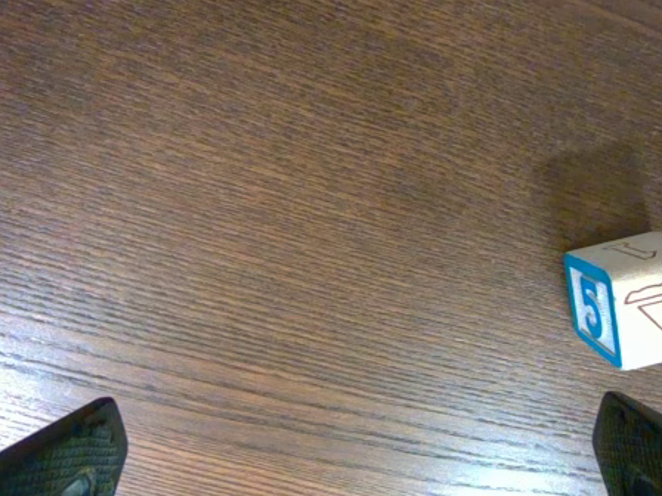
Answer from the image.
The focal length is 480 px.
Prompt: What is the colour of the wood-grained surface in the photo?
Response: The wood-grained surface is brown.

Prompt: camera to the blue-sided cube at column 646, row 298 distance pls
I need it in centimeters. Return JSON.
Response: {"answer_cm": 12.4}

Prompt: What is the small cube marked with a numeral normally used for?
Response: It is normally used as a toy for stacking and for learning numbers or letters.

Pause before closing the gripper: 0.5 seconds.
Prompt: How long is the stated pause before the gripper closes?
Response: The stated pause before the gripper closes is 0.5 seconds.

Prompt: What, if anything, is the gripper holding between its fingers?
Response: The gripper is not holding anything between its fingers.

